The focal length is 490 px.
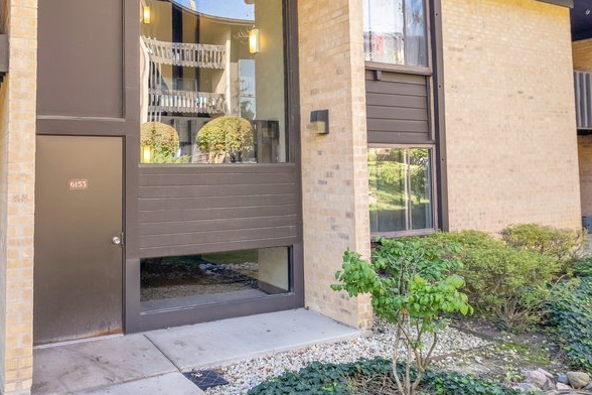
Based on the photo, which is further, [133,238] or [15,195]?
[133,238]

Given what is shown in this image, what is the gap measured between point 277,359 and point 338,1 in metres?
3.98

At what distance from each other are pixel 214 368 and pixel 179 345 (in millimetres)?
563

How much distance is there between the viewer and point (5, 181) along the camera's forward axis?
11.7 feet

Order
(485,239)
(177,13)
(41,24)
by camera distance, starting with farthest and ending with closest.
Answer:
(485,239) → (177,13) → (41,24)

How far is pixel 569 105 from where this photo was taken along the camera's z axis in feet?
35.8

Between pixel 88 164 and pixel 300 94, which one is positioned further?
pixel 300 94

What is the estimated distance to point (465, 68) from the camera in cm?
916

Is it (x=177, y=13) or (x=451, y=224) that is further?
(x=451, y=224)

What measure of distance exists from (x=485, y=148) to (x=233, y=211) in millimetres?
5500

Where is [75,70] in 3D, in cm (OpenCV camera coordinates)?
(-228, -131, 466)

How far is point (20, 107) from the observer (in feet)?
11.4

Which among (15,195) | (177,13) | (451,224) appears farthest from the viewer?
(451,224)

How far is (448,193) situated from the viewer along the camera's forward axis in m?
8.81

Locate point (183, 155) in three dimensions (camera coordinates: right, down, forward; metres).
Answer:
(-1.33, -0.50, 5.58)

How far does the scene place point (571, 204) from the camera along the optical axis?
10.9 m

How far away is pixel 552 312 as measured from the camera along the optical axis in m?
6.30

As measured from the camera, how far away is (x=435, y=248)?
6.60 m

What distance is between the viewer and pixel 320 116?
6045mm

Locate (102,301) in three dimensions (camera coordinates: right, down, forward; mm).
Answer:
(-2020, 1063, 4956)

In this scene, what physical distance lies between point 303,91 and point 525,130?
18.2 feet

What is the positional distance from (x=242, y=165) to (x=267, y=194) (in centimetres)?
49

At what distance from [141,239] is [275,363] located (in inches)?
72.2
